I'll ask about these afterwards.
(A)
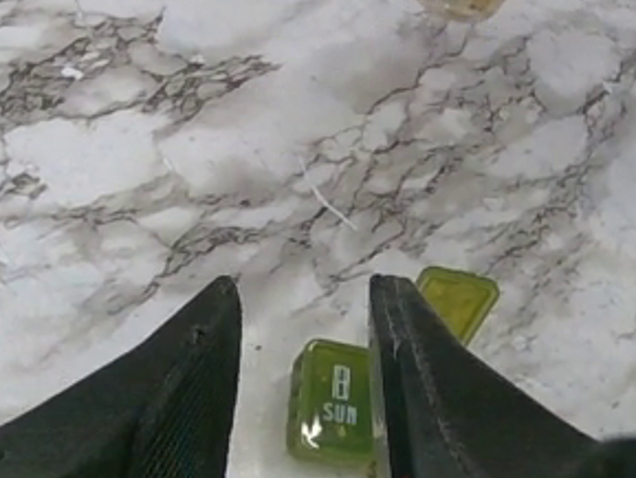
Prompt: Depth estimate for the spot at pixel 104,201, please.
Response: 0.329 m

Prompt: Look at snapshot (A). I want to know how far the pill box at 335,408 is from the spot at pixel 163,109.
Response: 0.148 m

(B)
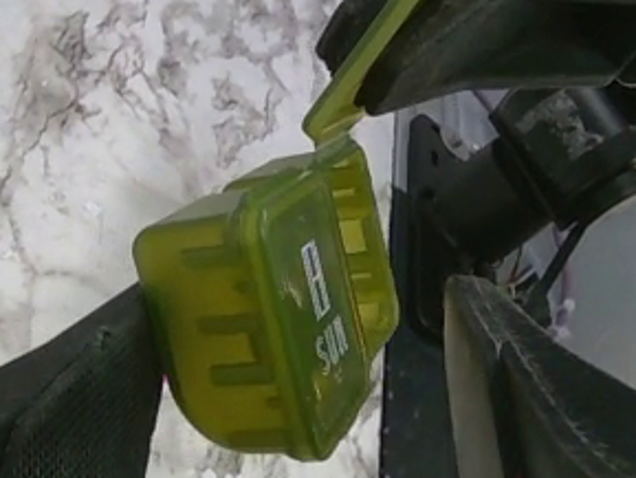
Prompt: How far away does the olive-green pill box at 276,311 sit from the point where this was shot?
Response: 0.133 m

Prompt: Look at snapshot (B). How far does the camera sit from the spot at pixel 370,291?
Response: 0.170 m

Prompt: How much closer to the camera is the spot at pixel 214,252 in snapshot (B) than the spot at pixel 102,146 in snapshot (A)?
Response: 0.206 m

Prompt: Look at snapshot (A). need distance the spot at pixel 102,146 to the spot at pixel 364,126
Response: 0.117 m

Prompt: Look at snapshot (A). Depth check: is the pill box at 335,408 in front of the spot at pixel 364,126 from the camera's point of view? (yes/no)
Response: Yes

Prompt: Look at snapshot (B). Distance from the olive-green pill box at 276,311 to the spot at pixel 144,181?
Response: 0.263 m

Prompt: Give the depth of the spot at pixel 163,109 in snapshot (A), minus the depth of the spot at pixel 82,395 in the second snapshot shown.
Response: 0.256 m

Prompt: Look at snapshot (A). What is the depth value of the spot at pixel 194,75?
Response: 0.373 m

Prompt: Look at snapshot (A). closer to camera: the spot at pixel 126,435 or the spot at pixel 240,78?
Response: The spot at pixel 126,435

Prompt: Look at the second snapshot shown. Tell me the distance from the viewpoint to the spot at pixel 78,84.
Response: 0.388 m

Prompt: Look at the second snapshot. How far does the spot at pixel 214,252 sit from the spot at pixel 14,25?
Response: 0.289 m

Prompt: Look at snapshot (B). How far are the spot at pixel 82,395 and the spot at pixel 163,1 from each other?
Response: 0.401 m

